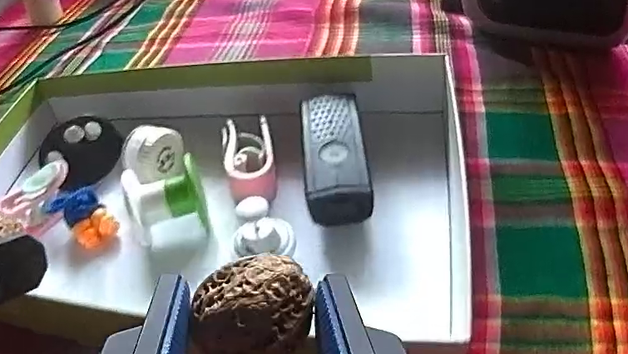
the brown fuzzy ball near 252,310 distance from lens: 110 mm
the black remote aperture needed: 26 mm
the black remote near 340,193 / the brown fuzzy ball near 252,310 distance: 94 mm
